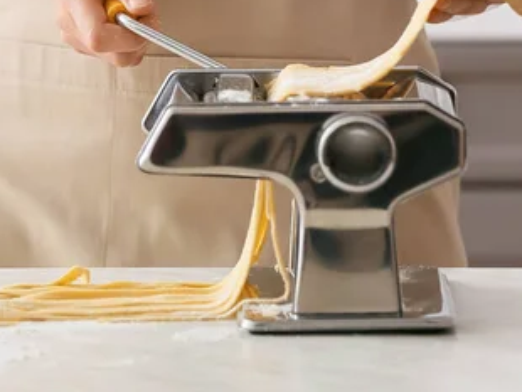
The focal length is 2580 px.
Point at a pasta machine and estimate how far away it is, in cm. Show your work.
Location: (324, 185)
Opposite edges: (175, 71), (452, 300)
Apparent span = sqrt((452 - 175)**2 + (300 - 71)**2) = 359 px
Real span ~ 20.5 cm
Distance = focal length * real span / apparent span = 2580 * 20.5 / 359 = 147.3 cm
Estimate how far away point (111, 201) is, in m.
1.80
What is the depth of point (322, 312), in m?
1.49
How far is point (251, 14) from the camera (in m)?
1.82
